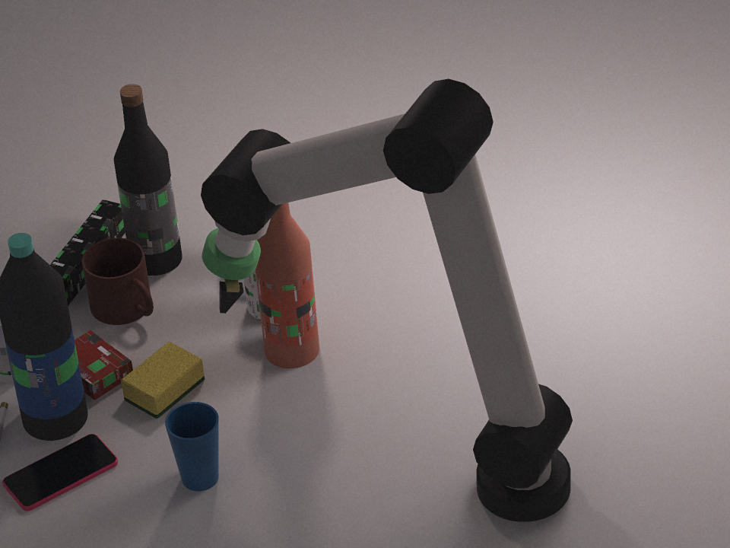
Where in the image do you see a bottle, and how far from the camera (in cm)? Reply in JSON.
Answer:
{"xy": [287, 293], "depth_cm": 304.0}

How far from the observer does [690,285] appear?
321.2 cm

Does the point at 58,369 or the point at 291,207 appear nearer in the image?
the point at 58,369

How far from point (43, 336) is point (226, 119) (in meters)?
0.733

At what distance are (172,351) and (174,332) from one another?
0.295 feet

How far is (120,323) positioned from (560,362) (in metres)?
0.618

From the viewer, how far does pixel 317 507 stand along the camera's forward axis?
2.932 meters

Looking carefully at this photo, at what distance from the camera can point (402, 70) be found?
3.634 meters

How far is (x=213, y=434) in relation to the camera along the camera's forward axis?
114.34 inches

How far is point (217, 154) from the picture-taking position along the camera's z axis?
3497mm

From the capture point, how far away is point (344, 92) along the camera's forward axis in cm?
359.8

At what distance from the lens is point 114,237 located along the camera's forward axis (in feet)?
10.945

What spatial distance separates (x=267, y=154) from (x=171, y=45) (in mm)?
982

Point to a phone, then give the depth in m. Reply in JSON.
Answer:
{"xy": [59, 472], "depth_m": 2.993}

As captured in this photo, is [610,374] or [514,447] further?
[610,374]

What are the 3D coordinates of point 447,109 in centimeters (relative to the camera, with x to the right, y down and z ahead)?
(9.3, -18.5, 258.8)

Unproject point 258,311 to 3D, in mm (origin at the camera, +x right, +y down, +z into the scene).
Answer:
(-147, 52, 3191)

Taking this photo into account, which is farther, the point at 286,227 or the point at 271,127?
the point at 271,127

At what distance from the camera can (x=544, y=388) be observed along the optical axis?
2.868 m
